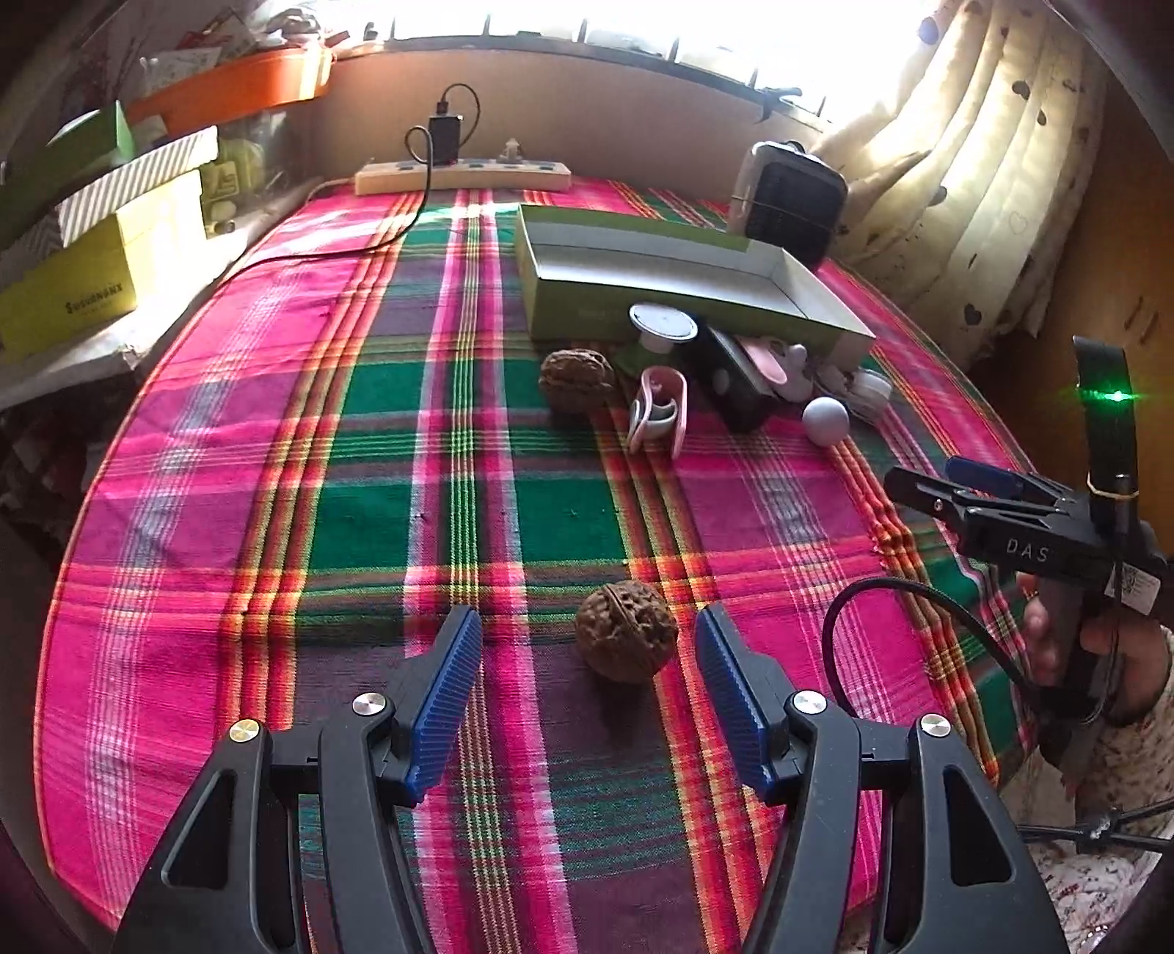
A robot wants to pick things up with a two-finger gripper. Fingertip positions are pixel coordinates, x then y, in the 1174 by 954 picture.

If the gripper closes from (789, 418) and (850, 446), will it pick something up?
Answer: Yes

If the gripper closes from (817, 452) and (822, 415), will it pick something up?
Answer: Yes

